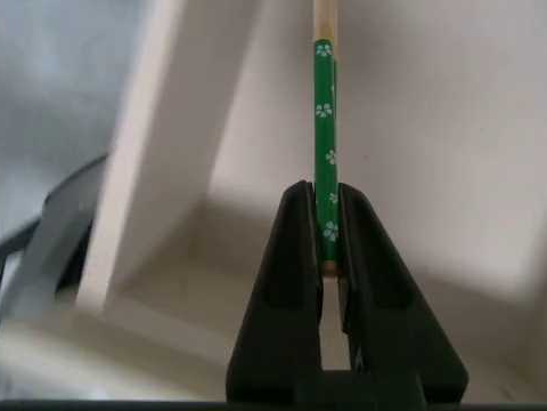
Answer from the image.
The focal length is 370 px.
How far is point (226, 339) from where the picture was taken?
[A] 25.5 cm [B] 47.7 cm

[A]

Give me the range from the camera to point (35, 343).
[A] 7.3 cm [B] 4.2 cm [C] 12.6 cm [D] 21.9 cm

[D]

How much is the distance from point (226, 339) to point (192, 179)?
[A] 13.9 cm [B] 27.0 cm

[A]

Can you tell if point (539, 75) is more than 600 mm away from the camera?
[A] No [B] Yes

[A]

